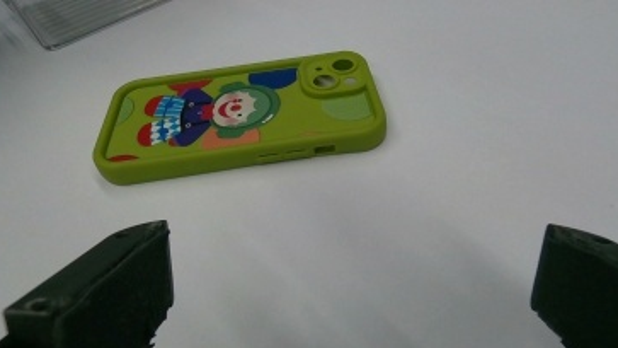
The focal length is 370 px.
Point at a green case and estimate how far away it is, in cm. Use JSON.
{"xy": [266, 113], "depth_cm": 20.0}
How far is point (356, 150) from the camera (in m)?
0.191
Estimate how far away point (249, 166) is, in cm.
19.2
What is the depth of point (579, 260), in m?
0.077
